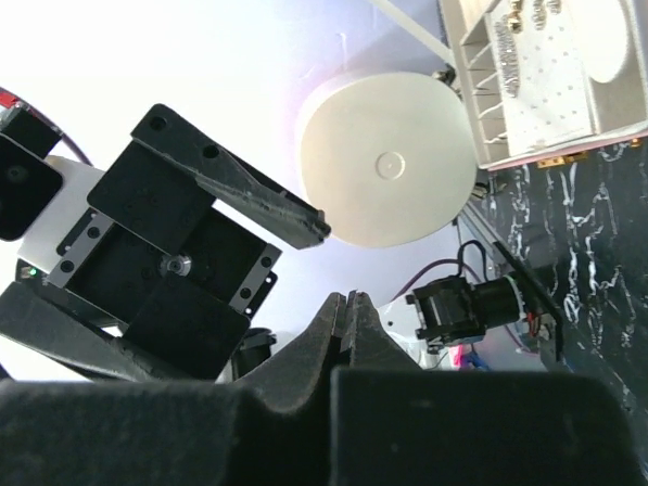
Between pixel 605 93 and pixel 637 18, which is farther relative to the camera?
pixel 605 93

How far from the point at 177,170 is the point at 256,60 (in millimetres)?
560

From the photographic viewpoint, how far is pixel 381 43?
740 millimetres

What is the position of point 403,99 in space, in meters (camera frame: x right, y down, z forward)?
(0.099, -0.178, 0.574)

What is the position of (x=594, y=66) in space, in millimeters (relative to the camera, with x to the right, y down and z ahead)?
(111, -72, 182)

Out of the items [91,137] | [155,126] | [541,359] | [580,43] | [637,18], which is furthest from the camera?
[91,137]

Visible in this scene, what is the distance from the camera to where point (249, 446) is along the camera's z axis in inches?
1.54

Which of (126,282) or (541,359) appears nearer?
(126,282)

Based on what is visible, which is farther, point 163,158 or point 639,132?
point 163,158

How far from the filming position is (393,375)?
34 millimetres

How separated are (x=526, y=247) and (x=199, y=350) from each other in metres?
0.44

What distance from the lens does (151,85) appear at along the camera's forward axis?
0.76 m

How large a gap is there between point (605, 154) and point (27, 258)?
37.8cm

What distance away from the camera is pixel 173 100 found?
0.78m

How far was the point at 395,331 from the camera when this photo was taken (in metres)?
0.59

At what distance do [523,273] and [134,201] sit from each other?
1.621ft

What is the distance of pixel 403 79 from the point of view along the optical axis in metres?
0.57

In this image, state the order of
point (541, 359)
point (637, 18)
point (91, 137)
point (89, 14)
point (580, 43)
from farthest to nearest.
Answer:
1. point (91, 137)
2. point (89, 14)
3. point (541, 359)
4. point (580, 43)
5. point (637, 18)

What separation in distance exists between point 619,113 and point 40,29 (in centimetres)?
80.0

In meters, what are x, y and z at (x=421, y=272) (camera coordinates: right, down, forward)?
(0.198, 0.060, 0.932)

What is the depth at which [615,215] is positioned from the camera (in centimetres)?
33.9

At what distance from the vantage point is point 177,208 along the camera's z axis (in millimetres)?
248

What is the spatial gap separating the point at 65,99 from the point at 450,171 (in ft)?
1.98
